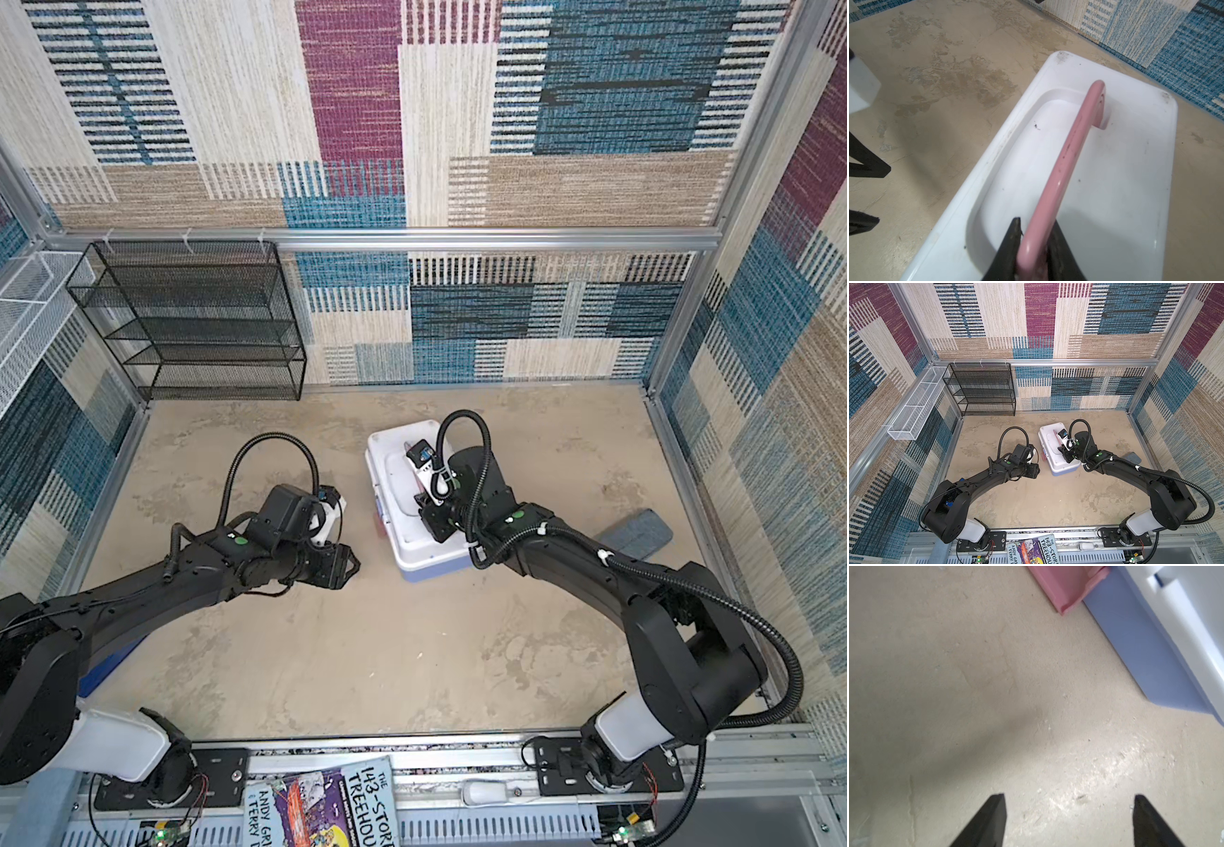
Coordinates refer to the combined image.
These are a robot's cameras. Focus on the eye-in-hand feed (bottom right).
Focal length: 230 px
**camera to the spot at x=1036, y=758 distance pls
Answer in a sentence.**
The depth is 0.163 meters.

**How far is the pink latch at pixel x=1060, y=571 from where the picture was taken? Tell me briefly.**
Approximately 0.135 meters.

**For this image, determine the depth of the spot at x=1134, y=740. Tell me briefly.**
Somewhere near 0.174 meters.

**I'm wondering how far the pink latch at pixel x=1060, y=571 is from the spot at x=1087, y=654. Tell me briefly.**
Close to 0.057 meters.

